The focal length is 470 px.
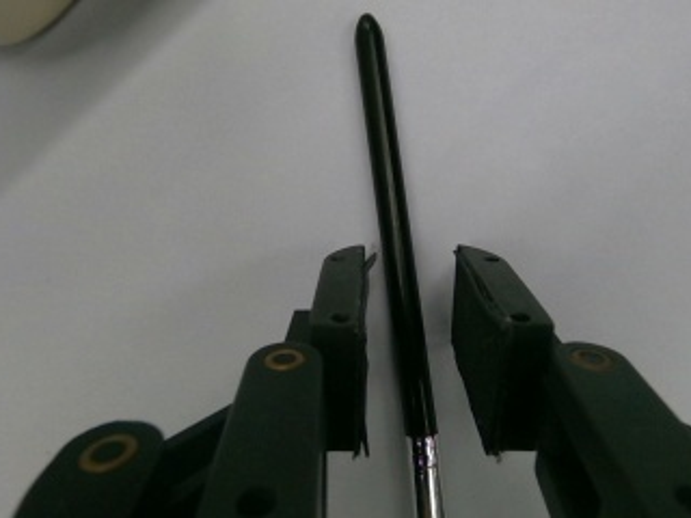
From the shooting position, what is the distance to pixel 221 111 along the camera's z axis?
12.1 cm

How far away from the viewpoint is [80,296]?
0.388 ft

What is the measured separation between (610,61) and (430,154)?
0.052 meters

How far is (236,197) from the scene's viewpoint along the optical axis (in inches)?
4.67

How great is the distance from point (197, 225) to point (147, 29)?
0.054 meters

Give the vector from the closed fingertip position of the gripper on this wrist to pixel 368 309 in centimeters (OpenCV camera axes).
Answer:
(-0.8, 0.5, 0.0)

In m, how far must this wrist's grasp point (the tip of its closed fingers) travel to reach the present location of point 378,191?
0.025

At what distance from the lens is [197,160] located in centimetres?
12.0

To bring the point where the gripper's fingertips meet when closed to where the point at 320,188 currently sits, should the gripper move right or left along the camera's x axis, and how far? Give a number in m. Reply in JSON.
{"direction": "left", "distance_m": 0.020}

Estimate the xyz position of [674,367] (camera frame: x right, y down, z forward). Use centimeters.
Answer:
(7.9, 2.6, 10.9)

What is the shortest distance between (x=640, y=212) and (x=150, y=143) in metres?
0.124

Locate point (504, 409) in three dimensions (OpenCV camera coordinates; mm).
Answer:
(25, 24, 73)

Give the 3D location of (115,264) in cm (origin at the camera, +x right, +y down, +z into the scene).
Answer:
(-5.7, 0.1, 11.9)

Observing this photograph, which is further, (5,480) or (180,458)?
(5,480)

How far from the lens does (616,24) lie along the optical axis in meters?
0.117

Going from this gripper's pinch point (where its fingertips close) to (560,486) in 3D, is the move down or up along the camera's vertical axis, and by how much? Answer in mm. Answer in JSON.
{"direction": "down", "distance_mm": 25}

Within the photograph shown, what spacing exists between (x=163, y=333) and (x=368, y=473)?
0.060m

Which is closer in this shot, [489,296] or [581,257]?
[489,296]

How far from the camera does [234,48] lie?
0.122 meters

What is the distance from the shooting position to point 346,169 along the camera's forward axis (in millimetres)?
118

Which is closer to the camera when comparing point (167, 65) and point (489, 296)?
point (489, 296)

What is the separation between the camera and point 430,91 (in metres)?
0.118

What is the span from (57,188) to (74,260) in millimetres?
19

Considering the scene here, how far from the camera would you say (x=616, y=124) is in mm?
115

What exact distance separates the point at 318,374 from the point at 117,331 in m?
0.072
